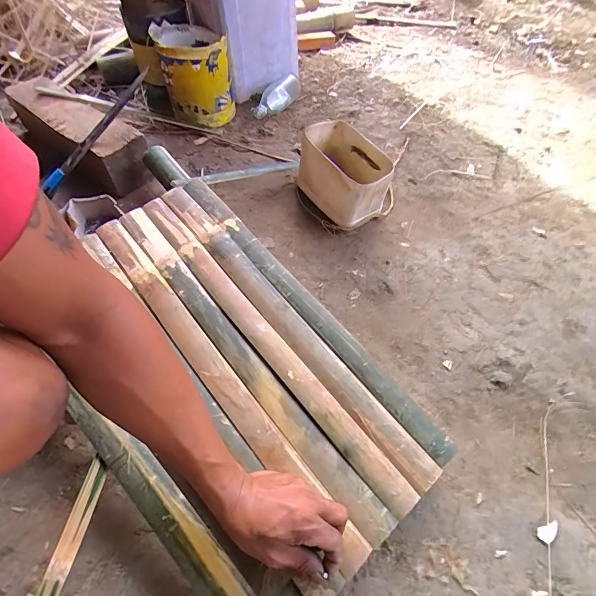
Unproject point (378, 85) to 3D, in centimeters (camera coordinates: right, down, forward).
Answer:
(24.4, -64.4, 106.7)

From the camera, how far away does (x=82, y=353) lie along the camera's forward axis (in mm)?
272

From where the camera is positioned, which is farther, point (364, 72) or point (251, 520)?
point (364, 72)

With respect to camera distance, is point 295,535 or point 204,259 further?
point 204,259

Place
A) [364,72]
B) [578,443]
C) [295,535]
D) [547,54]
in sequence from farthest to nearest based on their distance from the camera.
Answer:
1. [547,54]
2. [364,72]
3. [578,443]
4. [295,535]

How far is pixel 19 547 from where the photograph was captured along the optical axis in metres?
0.44

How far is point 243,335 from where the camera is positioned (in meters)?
0.50

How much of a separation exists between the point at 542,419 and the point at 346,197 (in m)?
0.48

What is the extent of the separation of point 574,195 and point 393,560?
2.940 feet

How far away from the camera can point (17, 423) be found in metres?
0.20

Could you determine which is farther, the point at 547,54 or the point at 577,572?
the point at 547,54

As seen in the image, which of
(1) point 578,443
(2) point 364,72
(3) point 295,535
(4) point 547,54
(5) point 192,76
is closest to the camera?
(3) point 295,535

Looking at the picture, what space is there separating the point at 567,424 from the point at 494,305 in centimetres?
21.1

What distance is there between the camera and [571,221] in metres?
0.80

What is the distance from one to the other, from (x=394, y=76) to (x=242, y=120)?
20.97 inches

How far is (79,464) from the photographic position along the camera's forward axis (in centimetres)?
48.8

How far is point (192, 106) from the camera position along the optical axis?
2.863 feet

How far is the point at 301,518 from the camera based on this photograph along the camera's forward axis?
342 mm

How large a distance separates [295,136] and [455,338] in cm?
62.1

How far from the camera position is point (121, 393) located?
0.29m

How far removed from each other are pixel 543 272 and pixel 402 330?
0.33 metres

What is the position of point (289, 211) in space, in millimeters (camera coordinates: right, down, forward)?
(-17, -179, 733)

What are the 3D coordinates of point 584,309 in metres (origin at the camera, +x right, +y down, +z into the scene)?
(0.531, 0.022, 0.654)
